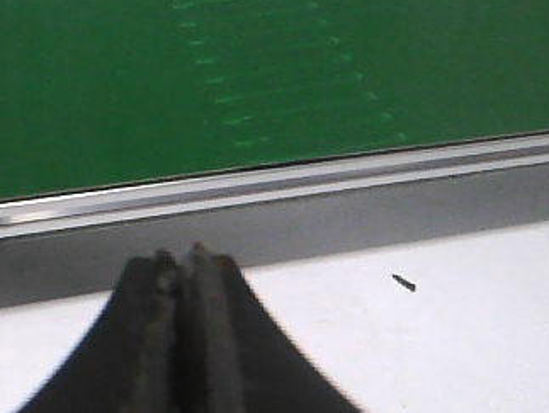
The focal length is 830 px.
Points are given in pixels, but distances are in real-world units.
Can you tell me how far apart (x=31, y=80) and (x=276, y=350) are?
309 millimetres

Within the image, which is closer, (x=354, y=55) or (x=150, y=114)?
(x=150, y=114)

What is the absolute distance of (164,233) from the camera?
0.421 meters

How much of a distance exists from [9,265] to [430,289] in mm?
206

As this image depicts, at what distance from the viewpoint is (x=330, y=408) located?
81 millimetres

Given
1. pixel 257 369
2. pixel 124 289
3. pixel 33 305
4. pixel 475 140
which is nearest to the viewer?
pixel 257 369

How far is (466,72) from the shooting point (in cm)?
43.5

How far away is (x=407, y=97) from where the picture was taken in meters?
0.412

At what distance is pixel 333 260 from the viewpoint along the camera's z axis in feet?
1.412

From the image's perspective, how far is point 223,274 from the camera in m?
0.111

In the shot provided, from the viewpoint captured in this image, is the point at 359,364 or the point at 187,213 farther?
the point at 359,364

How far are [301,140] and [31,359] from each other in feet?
0.500

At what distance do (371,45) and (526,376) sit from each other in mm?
174

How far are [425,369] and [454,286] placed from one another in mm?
54

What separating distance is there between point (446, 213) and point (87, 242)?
193 mm

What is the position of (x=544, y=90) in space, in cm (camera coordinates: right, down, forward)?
(13.5, -5.9, 43.7)

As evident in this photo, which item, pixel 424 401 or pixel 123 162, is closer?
pixel 123 162

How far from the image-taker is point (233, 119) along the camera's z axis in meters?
0.380

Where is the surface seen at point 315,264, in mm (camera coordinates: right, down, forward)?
(20, 28, 426)

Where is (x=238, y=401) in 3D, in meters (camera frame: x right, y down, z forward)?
(-0.003, 0.018, 0.080)

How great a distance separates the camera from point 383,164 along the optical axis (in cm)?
38.6

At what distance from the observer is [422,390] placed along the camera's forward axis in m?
0.391

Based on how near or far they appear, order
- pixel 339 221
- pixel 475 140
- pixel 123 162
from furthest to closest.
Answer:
pixel 339 221 → pixel 475 140 → pixel 123 162
